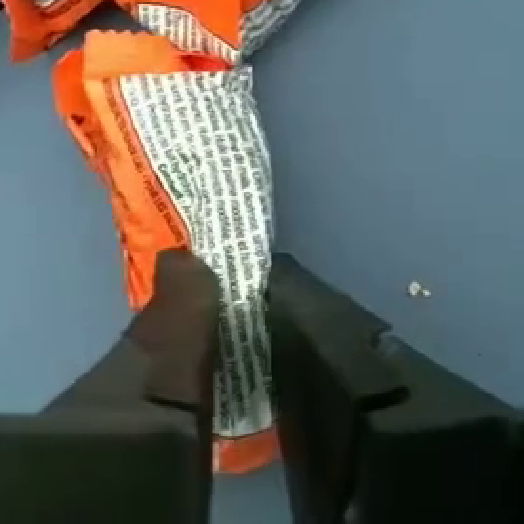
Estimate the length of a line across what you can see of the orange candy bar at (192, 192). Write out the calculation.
Actual size ~ 6.5 cm
Opposite edges: (133, 35), (272, 406)
Apparent size = sqrt((272 - 133)**2 + (406 - 35)**2) = 396 px
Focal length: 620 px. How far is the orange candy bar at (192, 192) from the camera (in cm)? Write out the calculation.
Depth = focal length * actual size / apparent size = 620 * 6.5 / 396 = 10.2 cm
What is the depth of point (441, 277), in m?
0.095
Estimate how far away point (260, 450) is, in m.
0.095
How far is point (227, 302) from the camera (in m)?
0.095
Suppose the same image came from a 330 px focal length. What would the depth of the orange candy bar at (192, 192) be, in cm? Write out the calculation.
Depth = focal length * actual size / apparent size = 330 * 6.5 / 396 = 5.4 cm
